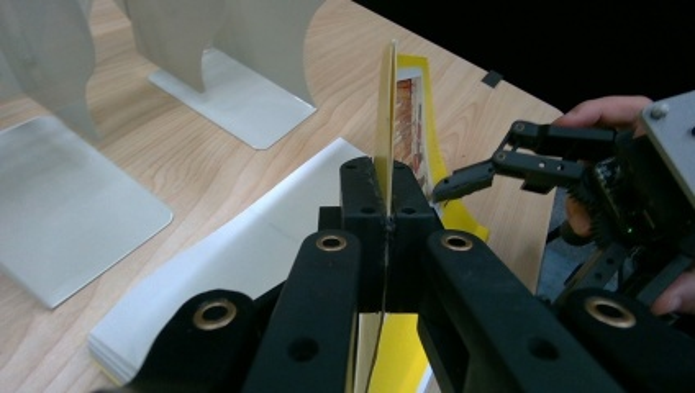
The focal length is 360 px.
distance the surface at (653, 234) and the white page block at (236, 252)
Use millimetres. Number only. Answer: 240
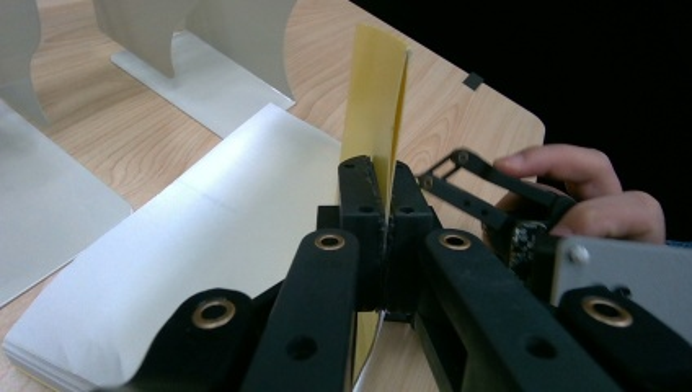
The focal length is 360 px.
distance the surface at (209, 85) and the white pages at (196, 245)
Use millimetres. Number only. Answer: 157
